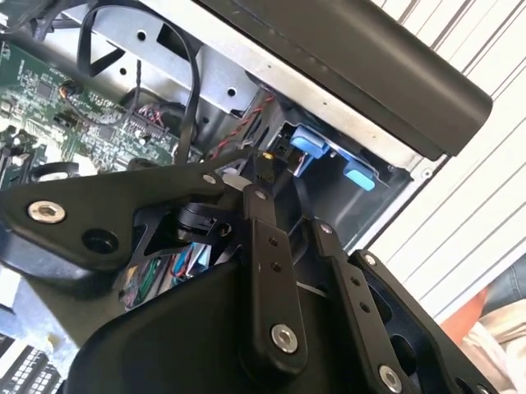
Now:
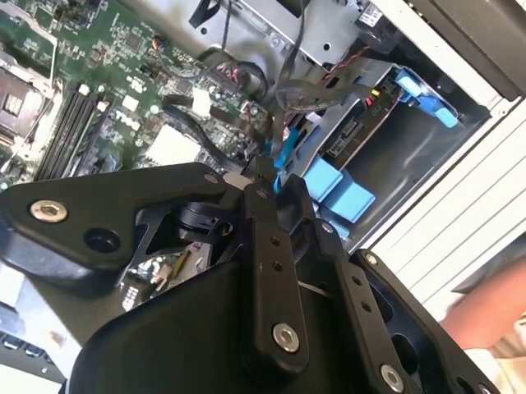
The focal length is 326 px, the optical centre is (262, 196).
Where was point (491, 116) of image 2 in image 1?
[412, 179]
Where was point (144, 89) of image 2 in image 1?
[65, 137]
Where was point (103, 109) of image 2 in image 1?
[19, 163]
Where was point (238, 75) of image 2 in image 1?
[163, 118]
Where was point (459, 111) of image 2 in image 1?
[377, 169]
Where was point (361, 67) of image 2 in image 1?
[271, 115]
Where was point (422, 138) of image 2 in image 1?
[354, 189]
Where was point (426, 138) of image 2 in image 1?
[357, 190]
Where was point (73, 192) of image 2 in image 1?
on the gripper
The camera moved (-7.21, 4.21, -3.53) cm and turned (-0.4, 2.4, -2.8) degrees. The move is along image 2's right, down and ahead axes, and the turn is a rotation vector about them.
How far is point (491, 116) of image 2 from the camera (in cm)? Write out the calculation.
Same point in image 1: (412, 179)
Lens distortion: small
Without the rotation = (412, 179) rotated by (0.4, -2.4, 2.8) degrees = (396, 184)
Parallax in x = 396 - 491 = -95 px
Pixels from centre = 396 - 262 = 134 px
Depth = (focal length * move right - pixels from centre * move ahead) / parallax = (326 * (-7.21) - 134 * (-3.53)) / (-95) = (-2350.46 - (-473.02)) / (-95) = -1877.44 / (-95) = 19.8 cm
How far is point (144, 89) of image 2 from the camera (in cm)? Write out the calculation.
Same point in image 1: (65, 137)
Lens distortion: small
Without the rotation = (65, 137) rotated by (0.4, -2.4, 2.8) degrees = (49, 123)
Parallax in x = 49 - 144 = -95 px
Pixels from centre = 49 - 262 = -213 px
Depth = (focal length * move right - pixels from centre * move ahead) / parallax = (326 * (-7.21) - (-213) * (-3.53)) / (-95) = (-2350.46 - 751.89) / (-95) = -3102.35 / (-95) = 32.7 cm
